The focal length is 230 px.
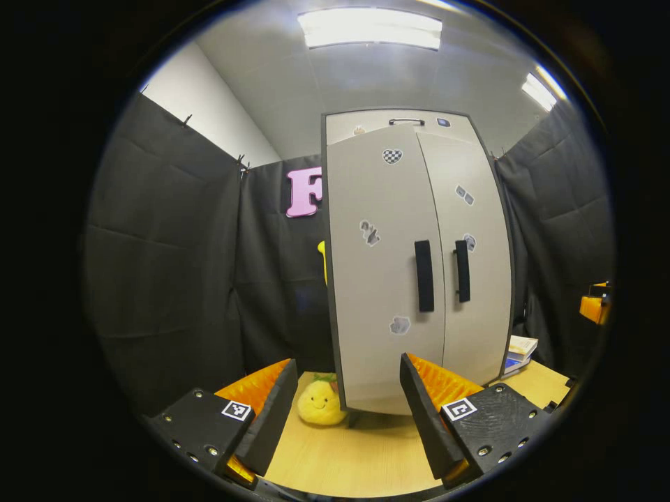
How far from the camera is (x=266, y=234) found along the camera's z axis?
1.280m

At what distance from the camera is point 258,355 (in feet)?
3.907

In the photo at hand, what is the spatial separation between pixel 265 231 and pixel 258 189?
32.8 cm

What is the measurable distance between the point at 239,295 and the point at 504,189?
1.864 m

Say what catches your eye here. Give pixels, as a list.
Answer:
- table (356, 453)
- grey shoe cabinet (391, 122)
- yellow plush toy (319, 403)

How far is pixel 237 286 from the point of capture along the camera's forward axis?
1252mm

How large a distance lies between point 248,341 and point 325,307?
0.566 meters

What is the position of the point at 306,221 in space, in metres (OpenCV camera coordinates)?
(-0.163, -0.194, 1.263)

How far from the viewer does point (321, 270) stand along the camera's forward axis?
47.80 inches

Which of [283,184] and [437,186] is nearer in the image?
[437,186]

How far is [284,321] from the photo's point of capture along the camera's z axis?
120.1 centimetres

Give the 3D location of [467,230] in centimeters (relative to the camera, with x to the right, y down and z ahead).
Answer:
(29.8, -5.4, 43.4)

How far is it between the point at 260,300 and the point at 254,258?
28.8 centimetres

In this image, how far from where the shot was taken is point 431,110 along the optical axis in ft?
1.764

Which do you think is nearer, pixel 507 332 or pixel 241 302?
pixel 507 332

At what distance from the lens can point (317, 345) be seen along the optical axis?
45.63 inches

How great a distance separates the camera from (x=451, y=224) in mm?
431
